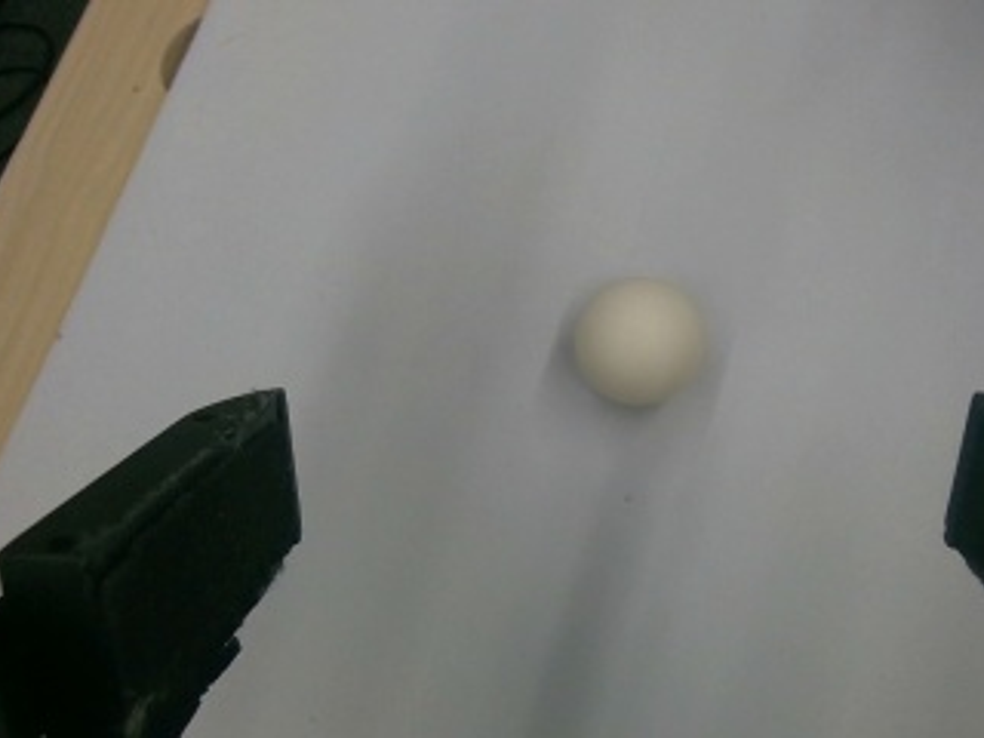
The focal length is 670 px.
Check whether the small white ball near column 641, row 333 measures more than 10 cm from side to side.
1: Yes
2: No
2
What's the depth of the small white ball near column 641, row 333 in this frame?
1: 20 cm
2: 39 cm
1
